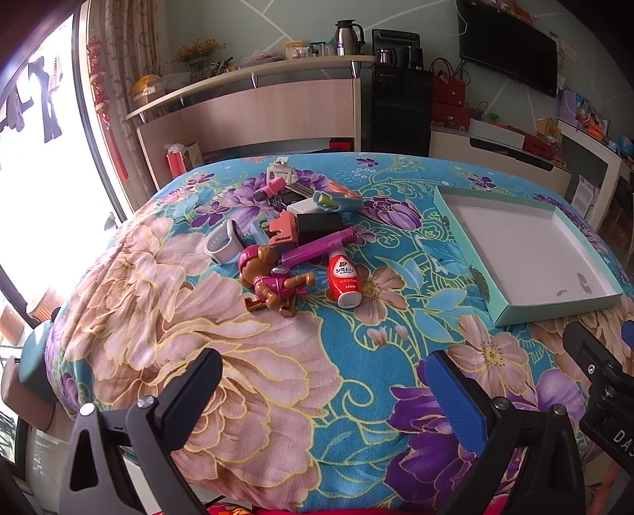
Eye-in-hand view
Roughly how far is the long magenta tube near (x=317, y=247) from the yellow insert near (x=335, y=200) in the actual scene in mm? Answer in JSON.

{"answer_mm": 68}

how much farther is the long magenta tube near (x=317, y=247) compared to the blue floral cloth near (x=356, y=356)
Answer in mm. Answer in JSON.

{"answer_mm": 66}

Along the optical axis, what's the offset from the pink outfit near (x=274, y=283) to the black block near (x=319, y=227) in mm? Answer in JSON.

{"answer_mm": 50}

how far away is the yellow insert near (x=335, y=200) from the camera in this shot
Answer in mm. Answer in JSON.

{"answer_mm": 273}

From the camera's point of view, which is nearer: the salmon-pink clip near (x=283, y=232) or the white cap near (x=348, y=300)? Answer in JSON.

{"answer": "white cap"}

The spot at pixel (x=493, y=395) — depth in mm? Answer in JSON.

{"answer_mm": 141}

